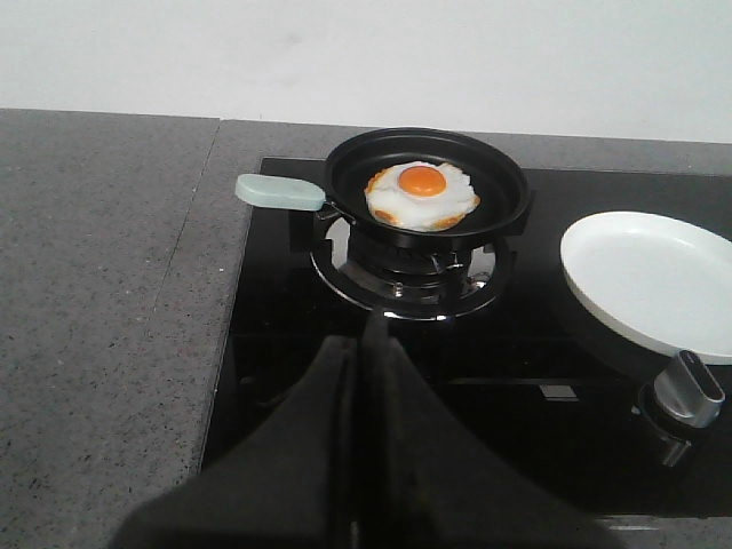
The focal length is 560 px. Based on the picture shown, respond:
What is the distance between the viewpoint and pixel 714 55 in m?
0.68

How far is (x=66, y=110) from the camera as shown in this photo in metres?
0.68

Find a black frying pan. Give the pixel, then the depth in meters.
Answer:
(504, 198), 0.447 meters

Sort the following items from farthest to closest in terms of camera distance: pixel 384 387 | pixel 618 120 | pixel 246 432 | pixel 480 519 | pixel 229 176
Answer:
pixel 618 120 → pixel 229 176 → pixel 246 432 → pixel 384 387 → pixel 480 519

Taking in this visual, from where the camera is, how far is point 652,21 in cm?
64.8

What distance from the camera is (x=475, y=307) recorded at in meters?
0.45

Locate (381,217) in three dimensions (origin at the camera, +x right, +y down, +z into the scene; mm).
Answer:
(11, -24, 432)

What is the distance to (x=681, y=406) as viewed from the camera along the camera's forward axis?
0.37m

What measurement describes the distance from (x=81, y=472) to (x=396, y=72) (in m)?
0.53

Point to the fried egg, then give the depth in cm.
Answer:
[421,195], 45.0 cm

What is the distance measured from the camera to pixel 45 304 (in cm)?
43.1

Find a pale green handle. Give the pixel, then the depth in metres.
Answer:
(278, 192), 0.368 metres

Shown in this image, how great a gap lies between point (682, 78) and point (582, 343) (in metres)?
0.44

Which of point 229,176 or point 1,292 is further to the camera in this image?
point 229,176

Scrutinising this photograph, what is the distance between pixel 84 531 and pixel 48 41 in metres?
0.55

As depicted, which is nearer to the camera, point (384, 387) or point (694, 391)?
point (384, 387)

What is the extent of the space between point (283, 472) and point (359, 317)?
0.38 meters

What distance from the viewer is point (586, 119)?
0.72 meters

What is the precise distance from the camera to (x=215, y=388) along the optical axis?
1.240 ft

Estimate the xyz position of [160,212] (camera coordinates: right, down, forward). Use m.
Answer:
(-0.196, -0.035, 0.536)
